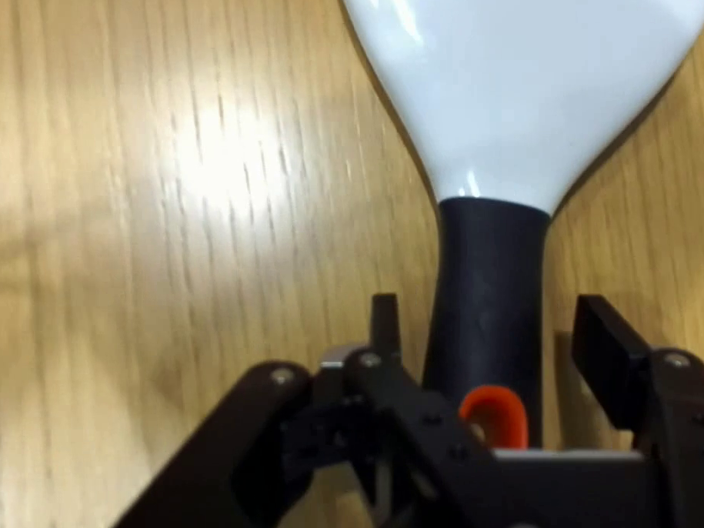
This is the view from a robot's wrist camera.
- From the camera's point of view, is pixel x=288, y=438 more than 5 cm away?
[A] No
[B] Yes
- B
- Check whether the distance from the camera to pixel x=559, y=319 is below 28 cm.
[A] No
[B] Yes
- B
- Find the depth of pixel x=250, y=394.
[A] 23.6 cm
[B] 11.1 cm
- B
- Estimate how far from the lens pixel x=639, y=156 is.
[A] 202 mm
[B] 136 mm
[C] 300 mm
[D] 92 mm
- A
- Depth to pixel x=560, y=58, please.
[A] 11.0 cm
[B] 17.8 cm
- B
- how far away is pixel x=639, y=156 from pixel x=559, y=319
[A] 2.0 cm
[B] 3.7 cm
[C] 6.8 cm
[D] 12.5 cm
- C
